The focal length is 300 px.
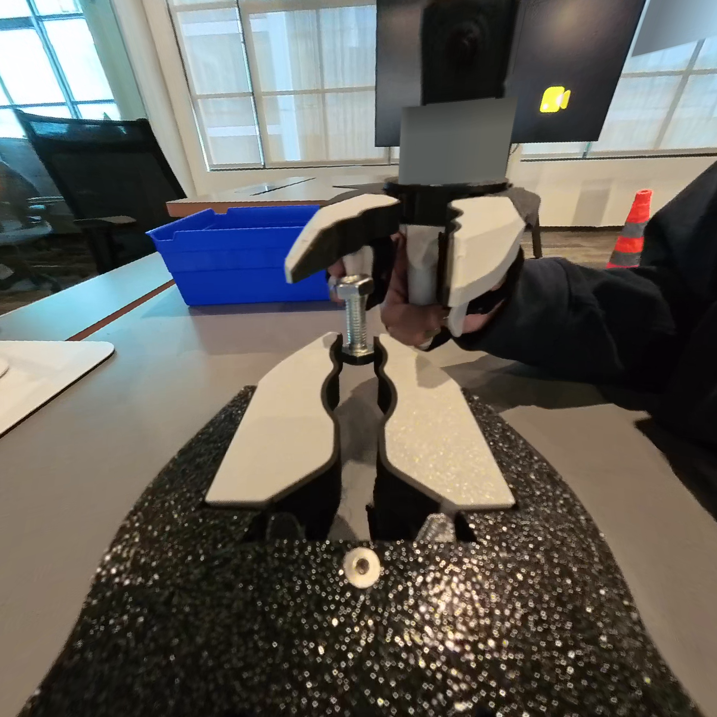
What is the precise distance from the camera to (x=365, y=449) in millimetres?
214

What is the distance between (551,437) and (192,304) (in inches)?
17.91

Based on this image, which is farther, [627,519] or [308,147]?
[308,147]

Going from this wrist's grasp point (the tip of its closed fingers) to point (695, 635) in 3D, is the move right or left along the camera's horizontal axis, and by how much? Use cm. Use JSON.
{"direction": "right", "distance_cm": 14.3}

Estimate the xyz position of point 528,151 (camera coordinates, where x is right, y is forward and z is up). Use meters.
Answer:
(1.879, 3.322, 2.283)

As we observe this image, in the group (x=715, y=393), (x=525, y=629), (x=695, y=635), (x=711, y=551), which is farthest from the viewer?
(x=715, y=393)

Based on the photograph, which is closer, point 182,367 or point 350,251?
point 350,251

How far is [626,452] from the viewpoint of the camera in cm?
20.6

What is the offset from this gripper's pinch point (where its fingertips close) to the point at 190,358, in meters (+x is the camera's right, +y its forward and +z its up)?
(-0.178, 0.175, -0.009)

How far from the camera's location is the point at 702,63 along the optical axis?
113.27 inches

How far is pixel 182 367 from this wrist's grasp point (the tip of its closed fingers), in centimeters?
24.4

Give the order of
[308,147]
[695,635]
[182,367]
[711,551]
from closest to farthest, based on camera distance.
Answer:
[695,635], [711,551], [182,367], [308,147]

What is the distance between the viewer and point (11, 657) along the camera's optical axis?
127 millimetres

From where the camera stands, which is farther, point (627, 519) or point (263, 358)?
point (263, 358)

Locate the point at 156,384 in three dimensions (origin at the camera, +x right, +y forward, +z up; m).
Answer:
(-0.192, 0.285, -0.024)

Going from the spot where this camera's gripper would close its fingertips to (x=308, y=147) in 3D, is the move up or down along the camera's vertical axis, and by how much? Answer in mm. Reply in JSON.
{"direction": "up", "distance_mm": 2458}

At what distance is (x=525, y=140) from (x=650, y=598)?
118.58 inches

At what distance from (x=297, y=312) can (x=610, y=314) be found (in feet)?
1.083

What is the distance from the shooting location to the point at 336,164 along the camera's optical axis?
3568mm

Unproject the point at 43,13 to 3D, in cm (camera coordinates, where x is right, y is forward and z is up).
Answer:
(-308.9, 295.0, 338.6)

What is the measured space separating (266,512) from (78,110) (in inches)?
210.22

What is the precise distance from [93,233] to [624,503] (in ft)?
4.557

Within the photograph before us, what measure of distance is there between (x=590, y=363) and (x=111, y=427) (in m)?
0.384

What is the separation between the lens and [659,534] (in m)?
0.162

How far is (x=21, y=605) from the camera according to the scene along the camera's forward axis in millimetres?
142

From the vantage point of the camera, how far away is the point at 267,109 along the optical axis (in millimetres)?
3353

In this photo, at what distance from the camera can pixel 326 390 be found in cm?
9.4
